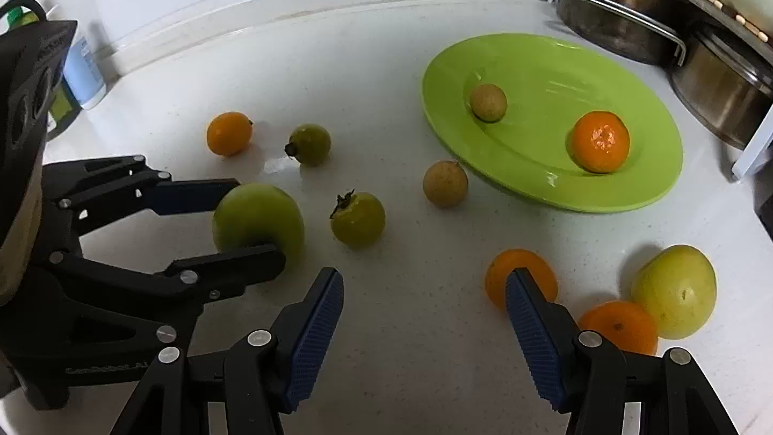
Out of the orange mandarin and the small brown fruit at pixel 488,102, which is the smaller object in actual size?
The small brown fruit.
Taking the green plate at pixel 624,190 as the fixed target, in which direction, right or left, must the small brown fruit at pixel 488,102 travel within the frame?
Right.
Toward the small brown fruit at pixel 488,102 in the image: is the green plate at pixel 624,190 moved up or down?
Up.
